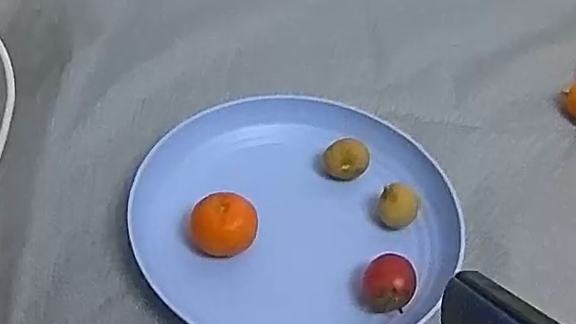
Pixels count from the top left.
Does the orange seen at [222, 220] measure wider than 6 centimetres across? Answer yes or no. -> no
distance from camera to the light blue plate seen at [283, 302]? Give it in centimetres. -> 39.2 centimetres
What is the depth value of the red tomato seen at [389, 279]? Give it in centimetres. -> 38.1 centimetres
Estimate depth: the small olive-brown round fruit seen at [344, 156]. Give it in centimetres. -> 45.1 centimetres
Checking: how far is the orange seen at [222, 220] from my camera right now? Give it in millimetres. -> 406 millimetres
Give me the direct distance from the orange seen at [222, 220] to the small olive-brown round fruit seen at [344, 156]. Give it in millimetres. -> 94 millimetres
